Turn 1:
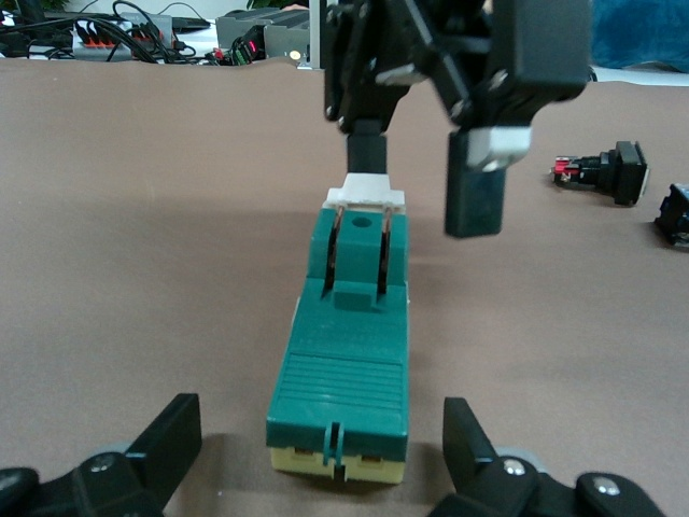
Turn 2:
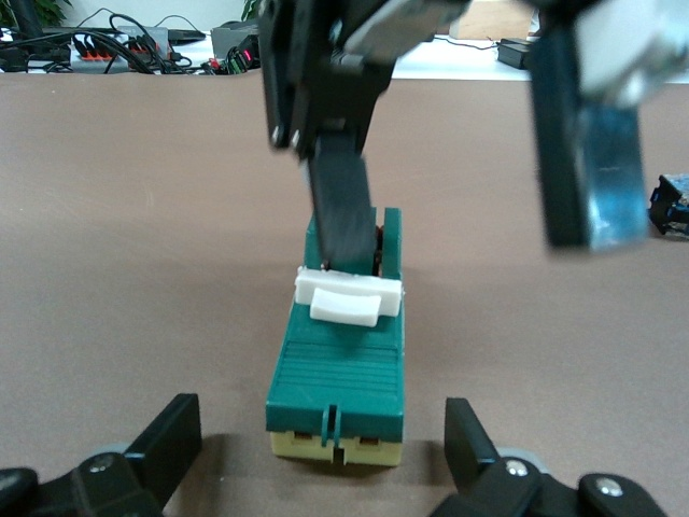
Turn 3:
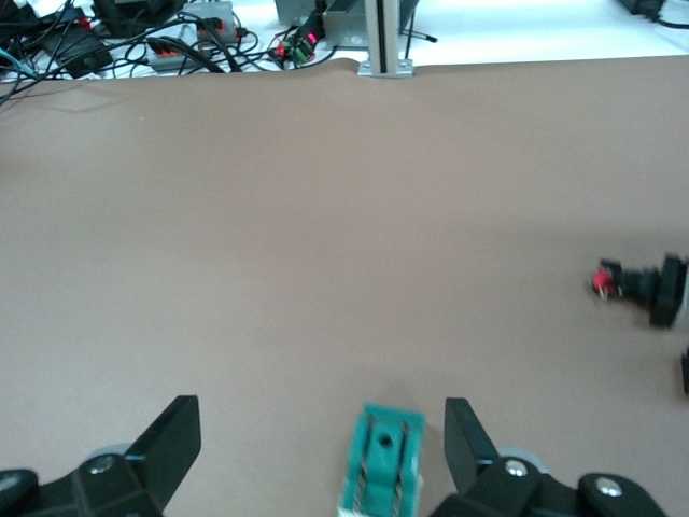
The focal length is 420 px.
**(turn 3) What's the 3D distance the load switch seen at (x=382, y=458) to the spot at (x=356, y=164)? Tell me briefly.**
Approximately 337 mm.

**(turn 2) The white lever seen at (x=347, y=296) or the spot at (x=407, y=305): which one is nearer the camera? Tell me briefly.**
The white lever seen at (x=347, y=296) is closer to the camera.

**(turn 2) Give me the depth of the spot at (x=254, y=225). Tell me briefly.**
It's roughly 271 mm from the lens.

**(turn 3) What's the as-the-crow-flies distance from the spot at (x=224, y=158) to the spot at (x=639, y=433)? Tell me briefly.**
It's about 499 mm.

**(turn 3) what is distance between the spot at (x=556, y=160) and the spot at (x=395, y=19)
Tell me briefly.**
approx 282 mm

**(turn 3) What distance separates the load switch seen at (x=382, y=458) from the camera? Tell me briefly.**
Roughly 244 mm from the viewpoint.

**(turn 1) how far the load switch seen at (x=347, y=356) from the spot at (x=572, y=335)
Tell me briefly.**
Straight line: 119 mm.

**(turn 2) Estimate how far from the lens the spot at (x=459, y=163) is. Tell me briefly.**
Roughly 367 mm.

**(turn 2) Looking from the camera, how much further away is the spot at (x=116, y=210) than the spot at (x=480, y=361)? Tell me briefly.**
About 108 mm.

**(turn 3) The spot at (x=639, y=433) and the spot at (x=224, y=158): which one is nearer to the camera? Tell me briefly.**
the spot at (x=639, y=433)

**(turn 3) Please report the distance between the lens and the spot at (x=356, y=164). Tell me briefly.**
Roughly 490 mm.

